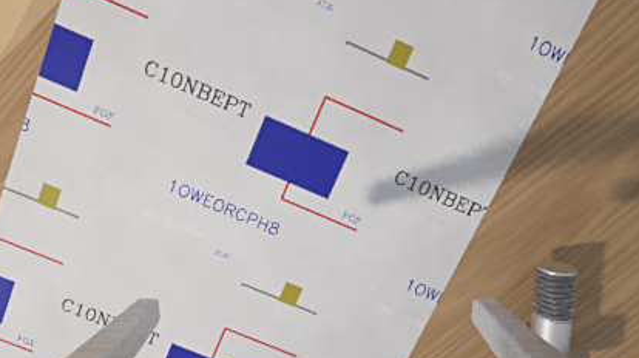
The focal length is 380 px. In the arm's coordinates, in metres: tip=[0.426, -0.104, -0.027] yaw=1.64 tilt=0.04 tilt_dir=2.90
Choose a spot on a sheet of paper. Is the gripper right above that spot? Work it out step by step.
Sheet of paper: pixel (260, 145)
Where the gripper would land: (313, 238)
Gap right in the image ~ -0.024 m
Gap up in the image ~ 0.044 m
Image right, in the arm's axes = (cos(yaw), sin(yaw)) = (cos(1.64), sin(1.64)) = (-0.069, 0.998)
Image up, in the arm's axes = (-sin(yaw), cos(yaw)) = (-0.998, -0.069)
Move = gap right * image right + gap up * image up = -0.024 * (-0.069, 0.998) + 0.044 * (-0.998, -0.069) = (-0.042, -0.027) m
New position = tip + move = (0.426, -0.104) + (-0.042, -0.027) = (0.384, -0.131) m
Length of the move = sqrt((-0.042)**2 + (-0.027)**2) = 0.050 m
Lined up (within 0.02 m)? 0.050 >= 0.02, so no
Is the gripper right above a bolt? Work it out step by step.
Bolt: pixel (557, 309)
Where the gripper would land: (313, 238)
Gap right in the image ~ 0.105 m
Gap up in the image ~ -0.024 m
Image right, in the arm's axes = (cos(yaw), sin(yaw)) = (cos(1.64), sin(1.64)) = (-0.069, 0.998)
Image up, in the arm's axes = (-sin(yaw), cos(yaw)) = (-0.998, -0.069)
Move = gap right * image right + gap up * image up = 0.105 * (-0.069, 0.998) + (-0.024) * (-0.998, -0.069) = (0.017, 0.106) m
New position = tip + move = (0.426, -0.104) + (0.017, 0.106) = (0.443, 0.002) m
Length of the move = sqrt(0.017**2 + 0.106**2) = 0.107 m
Lined up (within 0.02 m)? 0.107 >= 0.02, so no
